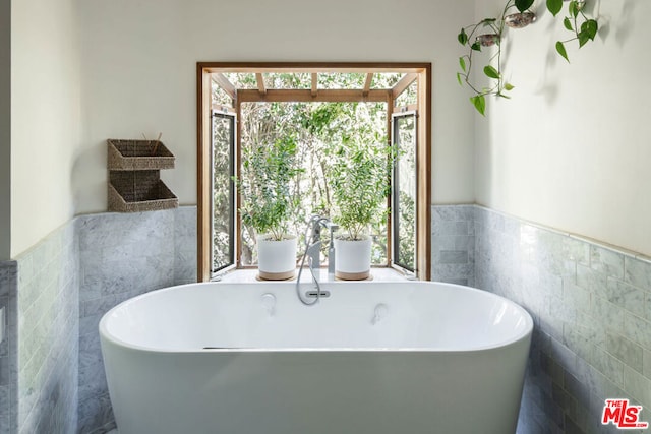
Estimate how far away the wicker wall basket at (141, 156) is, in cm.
247.1
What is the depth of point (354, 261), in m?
2.90
